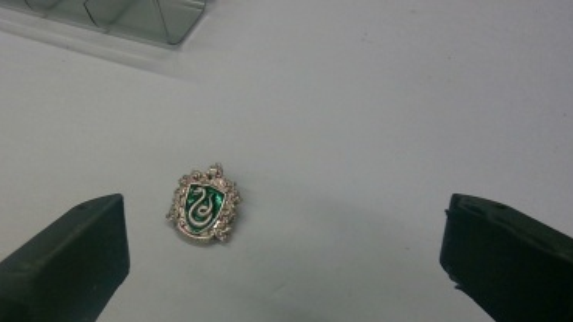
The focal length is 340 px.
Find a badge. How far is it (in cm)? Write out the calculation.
Position in the image: (203, 205)
Endpoints: (195, 238), (217, 162)
Size in pixels = sqrt((217 - 195)^2 + (238 - 162)^2) = 79 px
Actual size ≈ 3.8 cm
Depth = focal length * actual size / size in pixels = 340 * 3.8 / 79 = 16.4 cm
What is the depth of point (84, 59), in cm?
23.5
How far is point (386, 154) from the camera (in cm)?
18.6
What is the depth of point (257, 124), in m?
0.20
